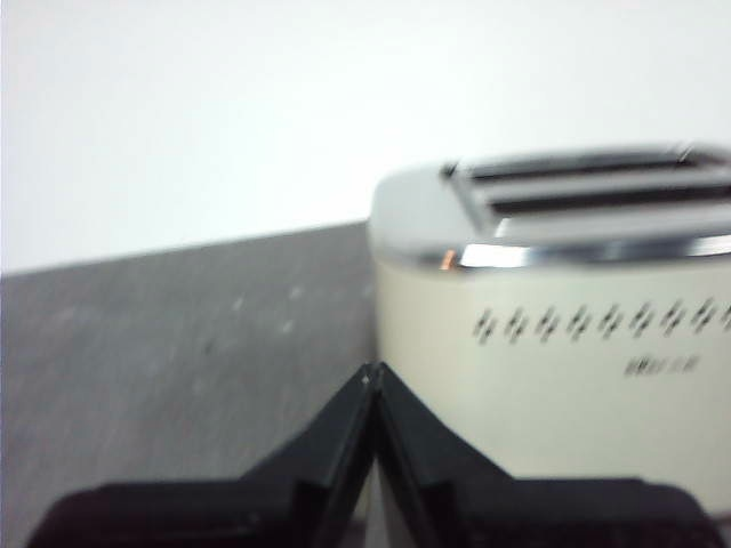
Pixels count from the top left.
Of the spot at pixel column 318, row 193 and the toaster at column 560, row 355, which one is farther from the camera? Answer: The spot at pixel column 318, row 193
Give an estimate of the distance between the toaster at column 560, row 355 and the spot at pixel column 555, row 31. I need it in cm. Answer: Approx. 59.8cm
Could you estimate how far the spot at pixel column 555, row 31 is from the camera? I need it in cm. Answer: Approx. 68.3cm
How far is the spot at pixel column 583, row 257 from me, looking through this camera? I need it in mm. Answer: Approx. 209mm
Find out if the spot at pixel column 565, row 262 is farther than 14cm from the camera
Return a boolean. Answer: True
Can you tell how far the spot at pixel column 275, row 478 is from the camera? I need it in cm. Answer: Approx. 7.8cm
